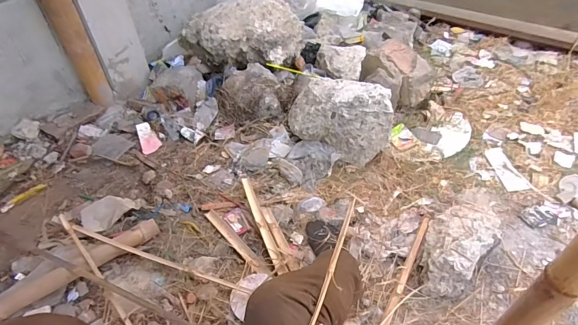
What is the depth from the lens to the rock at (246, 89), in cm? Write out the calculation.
Opposite edges: (219, 91), (281, 91)
True size across the line of sight ~ 23.5 cm
Size in pixels = 281 - 219 = 62 px
Focal length ~ 360 px
Depth = focal length * true size / size in pixels = 360 * 23.5 / 62 = 136.5 cm
